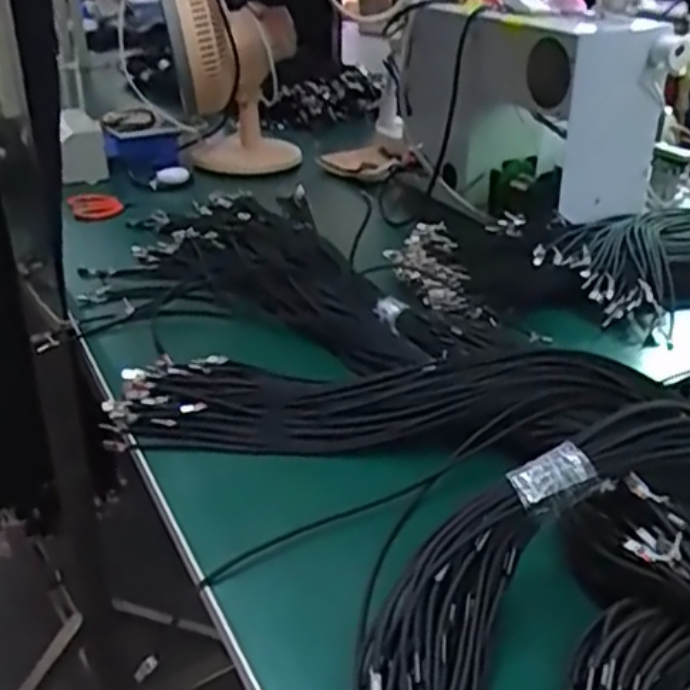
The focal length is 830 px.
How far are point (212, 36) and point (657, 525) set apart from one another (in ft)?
3.589

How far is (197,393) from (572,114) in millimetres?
584

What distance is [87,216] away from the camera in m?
1.324

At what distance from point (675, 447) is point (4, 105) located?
3.532 feet

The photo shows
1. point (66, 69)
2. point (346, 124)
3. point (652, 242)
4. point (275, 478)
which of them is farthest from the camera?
point (66, 69)

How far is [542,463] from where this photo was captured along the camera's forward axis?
20.89 inches

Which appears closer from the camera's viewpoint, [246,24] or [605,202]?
[605,202]

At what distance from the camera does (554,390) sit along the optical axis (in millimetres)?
694

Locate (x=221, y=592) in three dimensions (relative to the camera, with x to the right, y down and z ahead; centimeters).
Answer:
(-8.6, 17.2, 57.4)

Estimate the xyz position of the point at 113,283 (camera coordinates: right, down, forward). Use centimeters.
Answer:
(-29.8, -7.8, 107.0)

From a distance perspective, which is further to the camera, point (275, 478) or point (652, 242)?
point (652, 242)

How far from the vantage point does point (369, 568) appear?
1.972 feet

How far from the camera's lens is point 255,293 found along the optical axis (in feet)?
3.116

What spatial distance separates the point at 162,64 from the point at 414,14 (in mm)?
1093

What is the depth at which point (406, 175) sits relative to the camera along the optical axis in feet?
4.408

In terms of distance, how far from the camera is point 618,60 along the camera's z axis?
1.000 m

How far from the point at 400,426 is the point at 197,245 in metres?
0.535

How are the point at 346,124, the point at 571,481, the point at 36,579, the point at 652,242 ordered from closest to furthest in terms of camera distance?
the point at 571,481 → the point at 652,242 → the point at 36,579 → the point at 346,124

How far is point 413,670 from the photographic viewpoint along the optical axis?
455 millimetres

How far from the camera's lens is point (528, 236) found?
1065mm

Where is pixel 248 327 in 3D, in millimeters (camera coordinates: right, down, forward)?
(-111, -19, 952)

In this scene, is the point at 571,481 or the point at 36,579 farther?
the point at 36,579

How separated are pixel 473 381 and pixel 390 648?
0.294m
